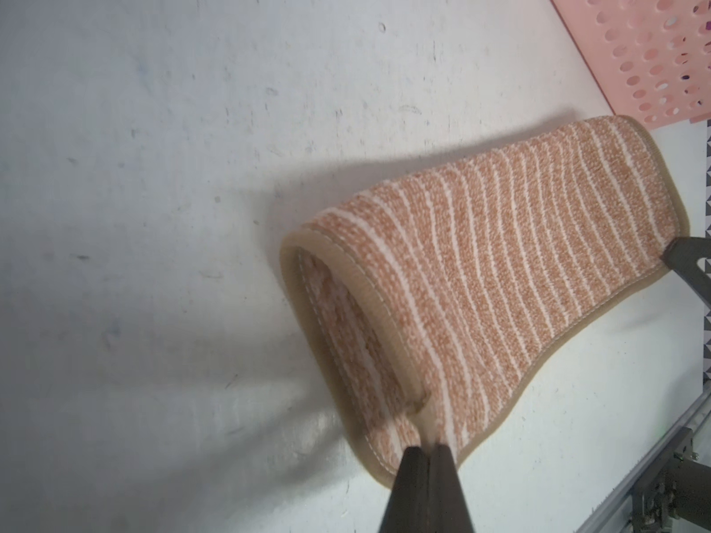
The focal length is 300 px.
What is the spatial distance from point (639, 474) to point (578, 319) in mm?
252

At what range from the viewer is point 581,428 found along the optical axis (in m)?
0.222

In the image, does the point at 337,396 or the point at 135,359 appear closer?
the point at 135,359

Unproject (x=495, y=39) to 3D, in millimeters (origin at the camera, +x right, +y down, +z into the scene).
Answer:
(86, -129, 175)

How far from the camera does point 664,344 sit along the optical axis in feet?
1.066

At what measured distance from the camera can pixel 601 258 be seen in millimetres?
178

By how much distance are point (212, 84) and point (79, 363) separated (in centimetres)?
8.6

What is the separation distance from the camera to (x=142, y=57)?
0.319ft

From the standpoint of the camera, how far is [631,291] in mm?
181

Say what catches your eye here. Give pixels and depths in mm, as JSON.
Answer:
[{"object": "square dishcloth", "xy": [486, 285], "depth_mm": 137}]

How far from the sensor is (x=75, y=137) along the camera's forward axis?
9.0cm

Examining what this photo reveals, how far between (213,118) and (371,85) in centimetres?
6.7

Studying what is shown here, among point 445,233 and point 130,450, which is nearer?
point 130,450

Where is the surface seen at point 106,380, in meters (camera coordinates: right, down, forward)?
(-0.068, 0.030, 0.092)

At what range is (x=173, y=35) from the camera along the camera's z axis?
0.330 feet

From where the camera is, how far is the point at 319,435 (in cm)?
12.0

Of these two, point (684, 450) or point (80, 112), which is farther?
point (684, 450)

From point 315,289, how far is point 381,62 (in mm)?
101
